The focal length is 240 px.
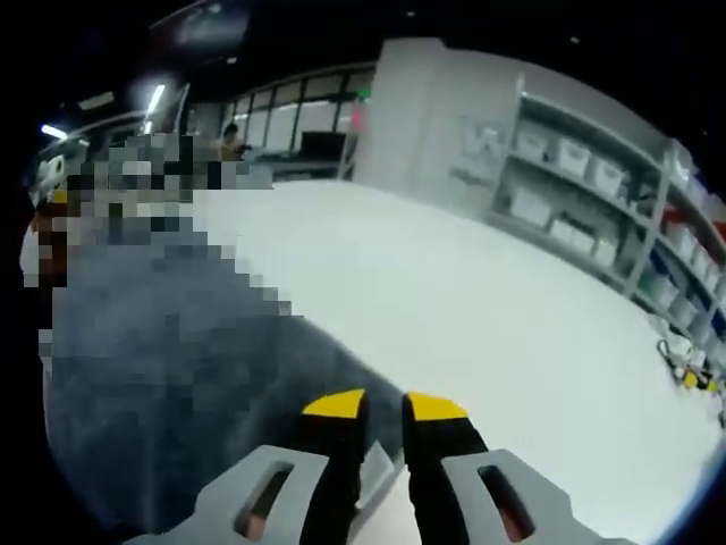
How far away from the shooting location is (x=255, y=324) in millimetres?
195

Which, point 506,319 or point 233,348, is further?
point 506,319

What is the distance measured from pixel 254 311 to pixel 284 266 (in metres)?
0.105

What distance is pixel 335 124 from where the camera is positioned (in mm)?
3373

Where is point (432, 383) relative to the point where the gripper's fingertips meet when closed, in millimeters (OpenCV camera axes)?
(34, 27, 56)

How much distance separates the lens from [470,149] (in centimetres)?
216.7

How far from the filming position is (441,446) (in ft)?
0.210

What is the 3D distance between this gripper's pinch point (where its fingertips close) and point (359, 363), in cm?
6.1

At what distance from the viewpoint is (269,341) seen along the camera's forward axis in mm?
182

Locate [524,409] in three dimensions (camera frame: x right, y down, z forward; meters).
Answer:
(0.131, 0.113, 0.164)

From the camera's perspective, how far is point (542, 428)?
0.474 ft

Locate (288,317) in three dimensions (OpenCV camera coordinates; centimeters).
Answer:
(-8.3, 3.2, 21.3)

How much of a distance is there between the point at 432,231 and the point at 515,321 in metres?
0.355

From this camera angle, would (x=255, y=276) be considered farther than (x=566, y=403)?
Yes

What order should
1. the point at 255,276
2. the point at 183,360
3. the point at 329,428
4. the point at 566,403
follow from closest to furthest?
1. the point at 329,428
2. the point at 183,360
3. the point at 566,403
4. the point at 255,276

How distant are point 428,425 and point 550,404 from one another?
18.7 cm

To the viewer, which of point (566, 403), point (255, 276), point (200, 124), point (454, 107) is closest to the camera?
point (566, 403)

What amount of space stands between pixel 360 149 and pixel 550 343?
9.620 feet

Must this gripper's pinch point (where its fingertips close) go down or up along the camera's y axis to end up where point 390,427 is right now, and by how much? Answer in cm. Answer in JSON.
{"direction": "down", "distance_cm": 3.9}

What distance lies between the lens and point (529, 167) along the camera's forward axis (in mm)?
1914

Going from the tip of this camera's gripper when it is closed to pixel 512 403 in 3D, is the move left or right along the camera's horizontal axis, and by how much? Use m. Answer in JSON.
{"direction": "right", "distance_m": 0.108}

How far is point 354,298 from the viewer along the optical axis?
27.0 cm

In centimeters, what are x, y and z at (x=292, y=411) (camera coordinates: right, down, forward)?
(-5.5, 8.3, 13.3)

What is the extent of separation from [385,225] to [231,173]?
2563 mm

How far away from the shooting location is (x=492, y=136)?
199.2 centimetres

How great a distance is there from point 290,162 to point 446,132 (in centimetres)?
171.4

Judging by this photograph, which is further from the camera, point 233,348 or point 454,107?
point 454,107
